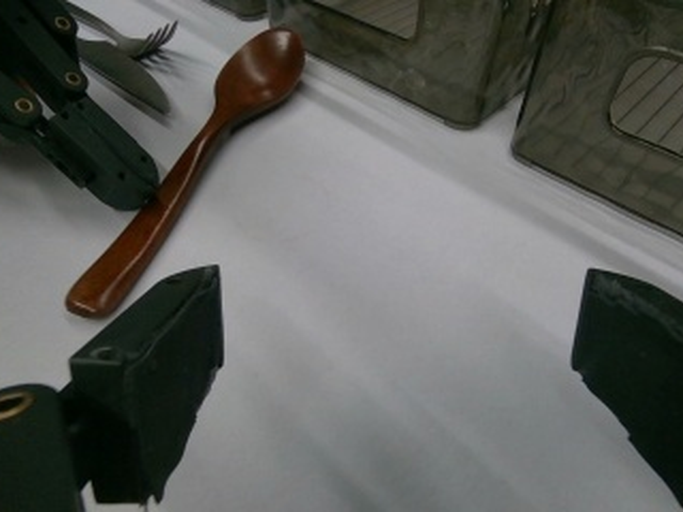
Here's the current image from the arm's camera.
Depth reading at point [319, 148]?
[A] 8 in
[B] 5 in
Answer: [A] 8 in
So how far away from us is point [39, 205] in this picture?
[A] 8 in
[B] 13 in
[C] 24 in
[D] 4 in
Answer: [A] 8 in
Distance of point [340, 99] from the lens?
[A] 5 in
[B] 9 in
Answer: [B] 9 in
